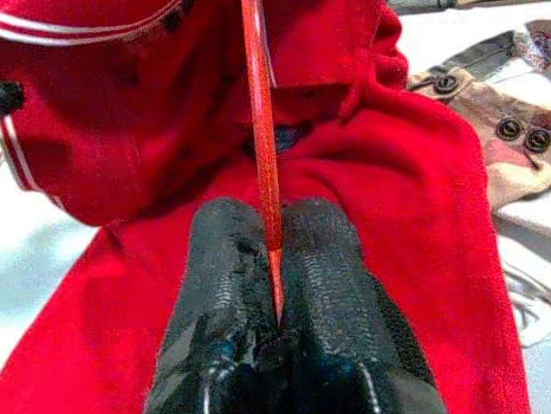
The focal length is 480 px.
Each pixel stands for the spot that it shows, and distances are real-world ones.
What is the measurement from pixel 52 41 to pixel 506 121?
204 millimetres

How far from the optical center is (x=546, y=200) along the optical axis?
0.694 ft

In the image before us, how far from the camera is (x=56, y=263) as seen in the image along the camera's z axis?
1.060 ft

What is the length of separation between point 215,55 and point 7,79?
10.2 centimetres

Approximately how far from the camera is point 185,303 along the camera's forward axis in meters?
0.066

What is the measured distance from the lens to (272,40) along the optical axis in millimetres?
224

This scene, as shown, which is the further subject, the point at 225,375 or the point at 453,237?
the point at 453,237

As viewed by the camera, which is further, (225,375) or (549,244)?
(549,244)

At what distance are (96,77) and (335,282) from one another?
19.8 cm

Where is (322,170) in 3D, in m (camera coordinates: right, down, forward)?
(0.023, -0.018, 0.239)

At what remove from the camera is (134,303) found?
10.84 inches

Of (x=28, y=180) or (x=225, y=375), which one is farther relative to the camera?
(x=28, y=180)

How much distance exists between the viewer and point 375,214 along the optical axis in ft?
0.704

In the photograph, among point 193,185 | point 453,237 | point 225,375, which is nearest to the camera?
point 225,375

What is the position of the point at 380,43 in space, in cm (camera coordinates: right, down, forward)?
(5.1, -8.0, 23.6)

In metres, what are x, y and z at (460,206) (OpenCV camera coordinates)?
(0.074, -0.001, 0.200)

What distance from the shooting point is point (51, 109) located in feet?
0.742

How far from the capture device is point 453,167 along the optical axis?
0.202 meters

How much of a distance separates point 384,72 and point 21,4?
158 millimetres

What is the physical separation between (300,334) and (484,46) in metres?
0.263

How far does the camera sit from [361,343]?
58 millimetres

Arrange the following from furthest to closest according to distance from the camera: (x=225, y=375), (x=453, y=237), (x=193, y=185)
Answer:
(x=193, y=185)
(x=453, y=237)
(x=225, y=375)
